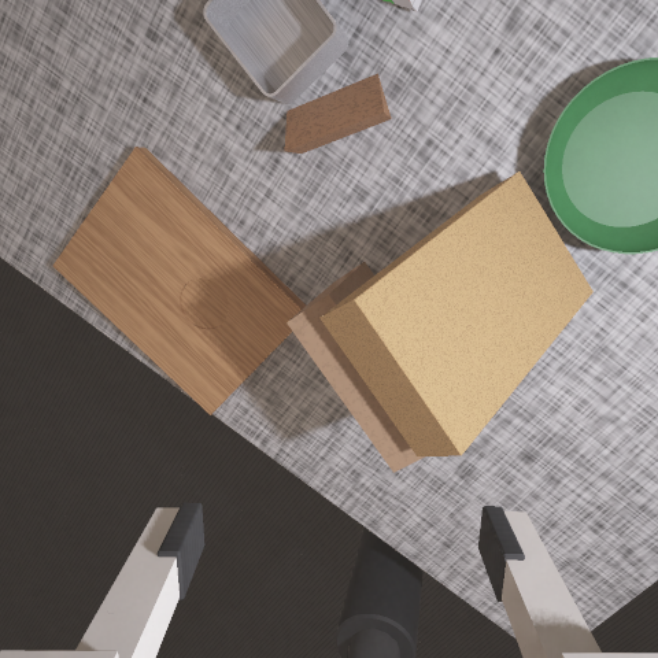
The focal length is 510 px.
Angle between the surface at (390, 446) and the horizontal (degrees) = 0°
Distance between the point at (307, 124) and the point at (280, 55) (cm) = 7 centimeters
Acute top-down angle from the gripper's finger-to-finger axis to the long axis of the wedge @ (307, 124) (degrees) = 20°
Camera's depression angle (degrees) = 69°
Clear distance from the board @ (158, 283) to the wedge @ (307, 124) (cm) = 10 centimeters
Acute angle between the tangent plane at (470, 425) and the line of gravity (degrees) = 39°
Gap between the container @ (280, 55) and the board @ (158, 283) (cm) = 12 centimeters
